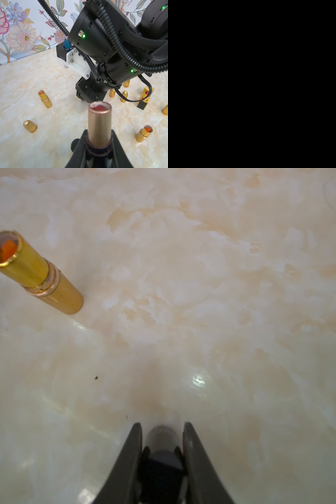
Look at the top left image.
sensor-to-spot at pixel x=77, y=53 distance (inches) ... 8.0
straight-line distance the spot at pixel x=127, y=6 to the spot at pixel x=62, y=109 (inches) ... 30.6
camera-to-spot at pixel x=130, y=142 distance (inches) ... 8.5
